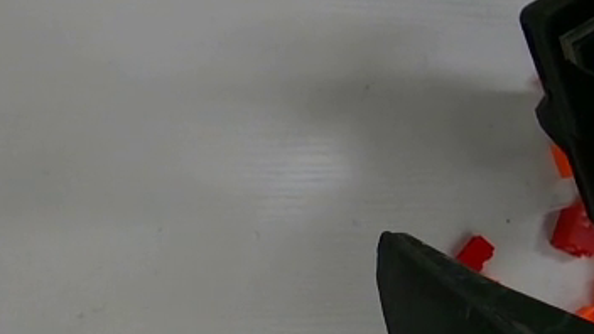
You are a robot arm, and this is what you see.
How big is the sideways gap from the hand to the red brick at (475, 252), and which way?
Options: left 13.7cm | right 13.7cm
right 13.7cm
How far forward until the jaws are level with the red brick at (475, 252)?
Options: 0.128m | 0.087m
0.087m
